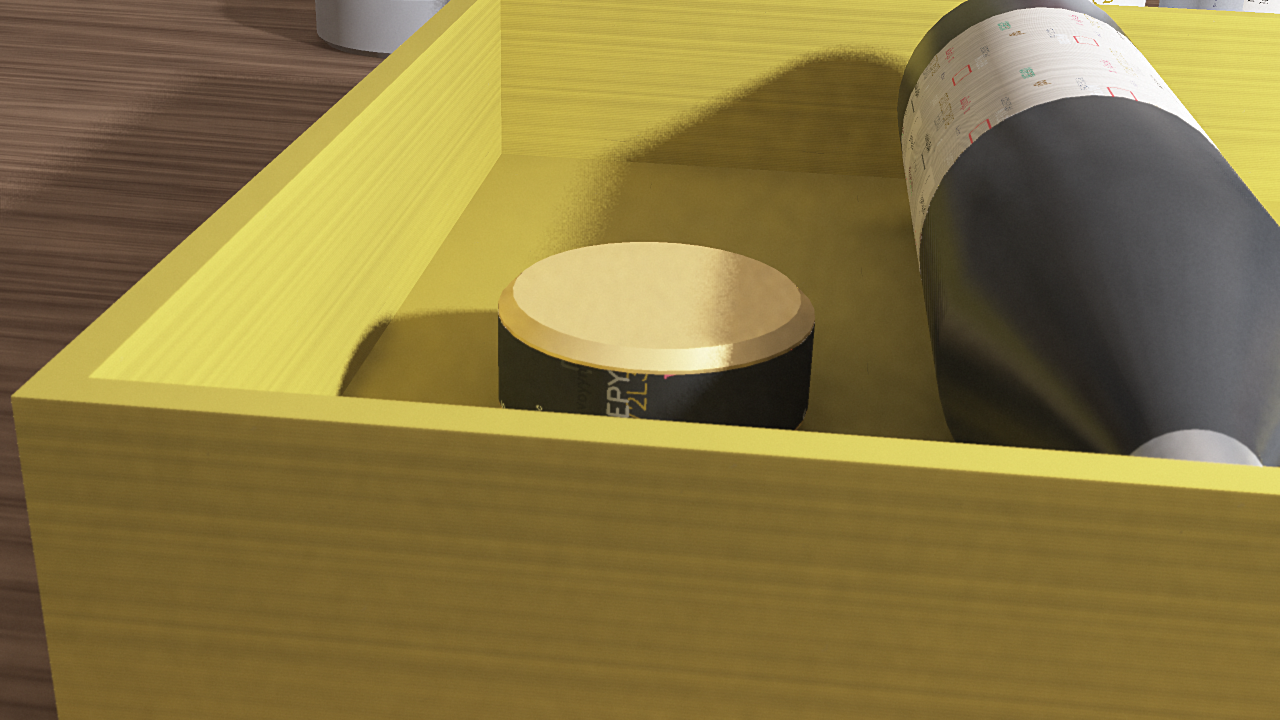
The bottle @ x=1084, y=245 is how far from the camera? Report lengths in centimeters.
About 33.8 centimetres.

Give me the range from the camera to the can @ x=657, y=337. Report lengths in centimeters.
About 39.2 centimetres.

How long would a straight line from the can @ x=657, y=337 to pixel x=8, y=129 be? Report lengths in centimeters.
About 40.2 centimetres.

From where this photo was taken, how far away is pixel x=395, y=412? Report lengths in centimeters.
About 26.6 centimetres.

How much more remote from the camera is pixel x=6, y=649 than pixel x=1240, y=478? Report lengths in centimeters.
About 7.4 centimetres.

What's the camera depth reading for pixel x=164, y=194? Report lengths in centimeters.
About 59.8 centimetres.

